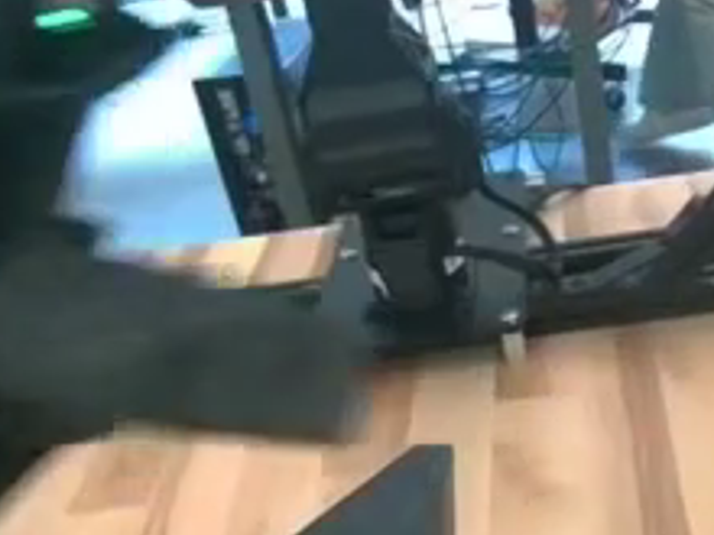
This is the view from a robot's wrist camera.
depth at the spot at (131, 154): 3585 mm
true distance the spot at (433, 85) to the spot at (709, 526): 255 mm
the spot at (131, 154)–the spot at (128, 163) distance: 73 mm
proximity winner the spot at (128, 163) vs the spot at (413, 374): The spot at (413, 374)
